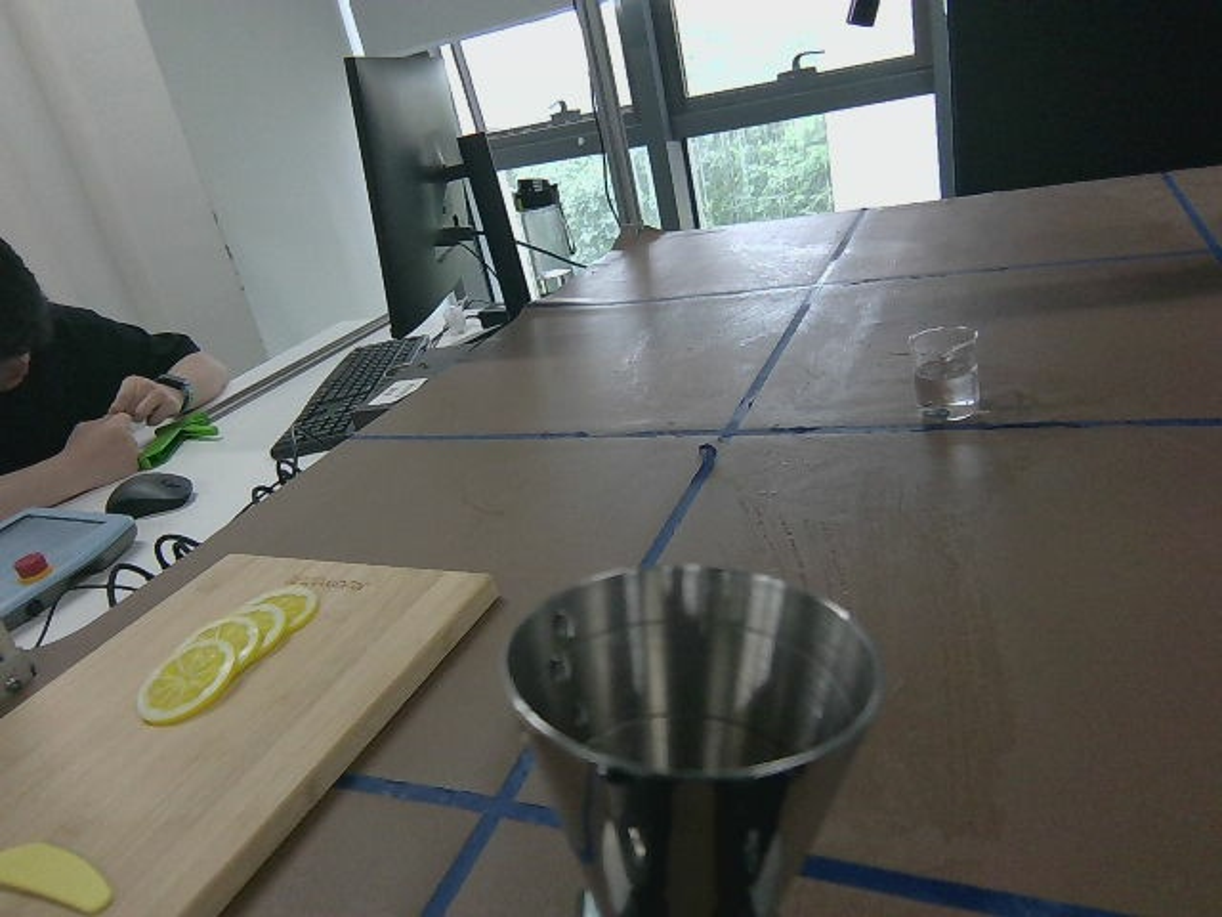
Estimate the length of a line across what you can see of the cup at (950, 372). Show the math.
Real span ≈ 4.3 cm
Edge pixels: (914, 374), (975, 372)
Apparent span = √((975 - 914)² + (374 - 372)²) = 61 px
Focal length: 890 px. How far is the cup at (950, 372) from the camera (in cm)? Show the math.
Distance from the camera = focal length · real span / apparent span = 890 · 4.3 / 61 = 62.7 cm
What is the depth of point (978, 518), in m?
0.54
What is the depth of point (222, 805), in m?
0.42
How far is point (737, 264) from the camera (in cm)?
121.2
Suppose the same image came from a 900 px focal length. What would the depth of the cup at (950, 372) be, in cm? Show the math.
Distance from the camera = focal length · real span / apparent span = 900 · 4.3 / 61 = 63.4 cm
